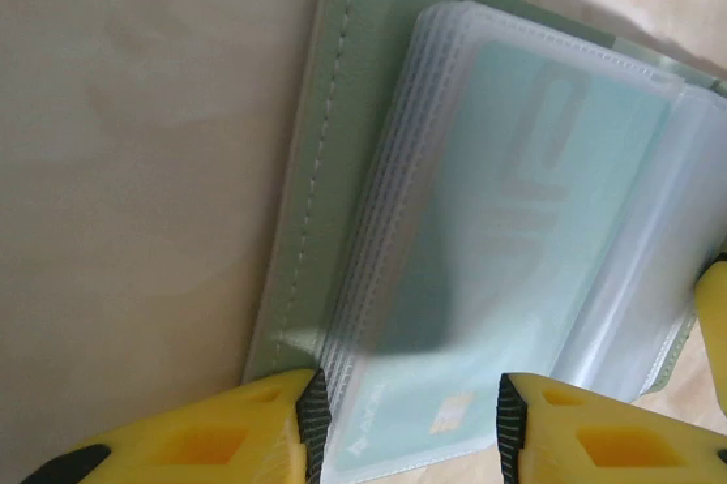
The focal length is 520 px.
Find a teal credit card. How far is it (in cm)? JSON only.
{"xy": [546, 148], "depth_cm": 9.3}
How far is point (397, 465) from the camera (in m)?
0.109
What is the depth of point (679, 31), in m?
0.118
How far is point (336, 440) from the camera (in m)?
0.095
